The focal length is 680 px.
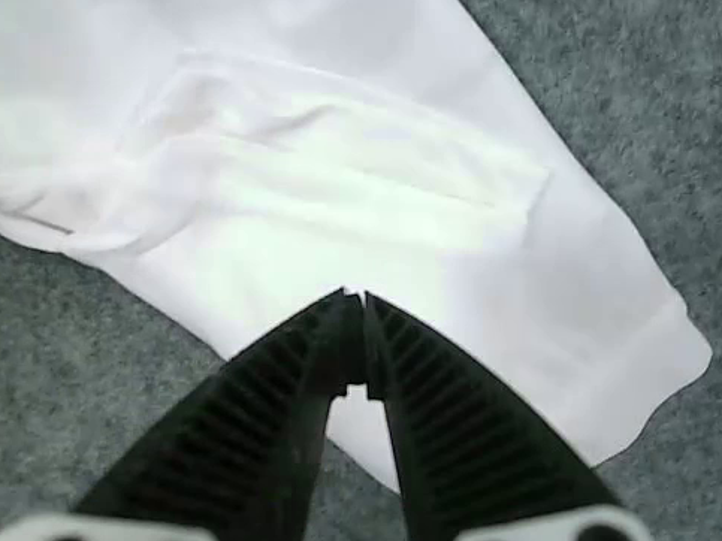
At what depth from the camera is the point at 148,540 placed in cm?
7.6

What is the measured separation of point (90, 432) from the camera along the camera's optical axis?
0.226 m

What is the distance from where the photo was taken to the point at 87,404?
222 mm

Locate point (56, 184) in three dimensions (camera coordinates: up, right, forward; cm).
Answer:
(2.5, -8.7, 19.5)

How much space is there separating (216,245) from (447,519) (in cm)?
14.0

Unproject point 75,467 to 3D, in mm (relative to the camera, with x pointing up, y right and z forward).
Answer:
(-65, -94, 231)

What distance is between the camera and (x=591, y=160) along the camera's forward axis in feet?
0.671

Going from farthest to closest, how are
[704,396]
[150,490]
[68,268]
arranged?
[704,396] → [68,268] → [150,490]

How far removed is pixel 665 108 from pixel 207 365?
16.3cm

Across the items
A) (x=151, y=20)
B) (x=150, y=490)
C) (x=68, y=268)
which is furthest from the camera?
(x=68, y=268)

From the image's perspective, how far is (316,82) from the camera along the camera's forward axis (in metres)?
0.190

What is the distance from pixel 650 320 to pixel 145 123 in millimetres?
171

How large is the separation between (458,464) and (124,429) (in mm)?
165

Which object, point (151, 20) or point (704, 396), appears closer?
point (151, 20)

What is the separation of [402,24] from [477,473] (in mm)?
139

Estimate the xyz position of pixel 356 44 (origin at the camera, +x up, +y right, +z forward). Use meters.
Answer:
(0.065, -0.001, 0.193)

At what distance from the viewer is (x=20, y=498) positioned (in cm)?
23.4

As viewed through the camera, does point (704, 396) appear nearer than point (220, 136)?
No

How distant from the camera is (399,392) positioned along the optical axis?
10.6 cm

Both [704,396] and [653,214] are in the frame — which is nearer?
[653,214]

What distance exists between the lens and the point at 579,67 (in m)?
0.194

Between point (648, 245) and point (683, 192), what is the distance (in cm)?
2.0

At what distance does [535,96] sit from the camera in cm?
19.6
